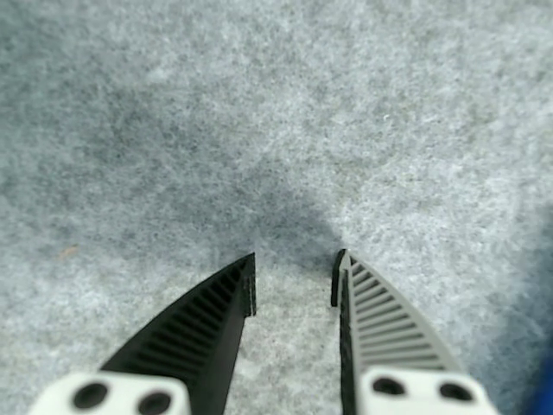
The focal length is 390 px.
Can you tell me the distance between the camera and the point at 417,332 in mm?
89

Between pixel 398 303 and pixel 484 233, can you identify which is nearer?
pixel 398 303

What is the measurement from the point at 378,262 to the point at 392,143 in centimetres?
3.8

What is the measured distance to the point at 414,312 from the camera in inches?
3.72

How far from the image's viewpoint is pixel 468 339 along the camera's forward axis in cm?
13.4

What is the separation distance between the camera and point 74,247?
0.12 metres

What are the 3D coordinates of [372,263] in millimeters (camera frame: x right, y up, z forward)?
(31, -18, 126)

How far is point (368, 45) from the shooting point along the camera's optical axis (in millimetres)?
109

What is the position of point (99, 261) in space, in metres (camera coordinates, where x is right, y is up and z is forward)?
(-0.055, -0.017, 0.122)

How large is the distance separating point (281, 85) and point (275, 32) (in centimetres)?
1.4

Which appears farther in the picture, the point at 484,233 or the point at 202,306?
the point at 484,233

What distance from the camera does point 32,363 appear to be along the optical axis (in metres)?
0.13

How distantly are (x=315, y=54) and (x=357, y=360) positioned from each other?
0.261ft

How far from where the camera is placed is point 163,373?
81 millimetres

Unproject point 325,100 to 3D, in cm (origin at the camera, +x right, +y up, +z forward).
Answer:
(1.4, 3.1, 11.2)

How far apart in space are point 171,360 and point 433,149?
0.302 feet

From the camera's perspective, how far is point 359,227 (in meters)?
0.12

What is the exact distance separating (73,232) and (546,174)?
0.15m

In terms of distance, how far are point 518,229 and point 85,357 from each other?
14.7cm

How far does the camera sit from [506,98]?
11.4 cm
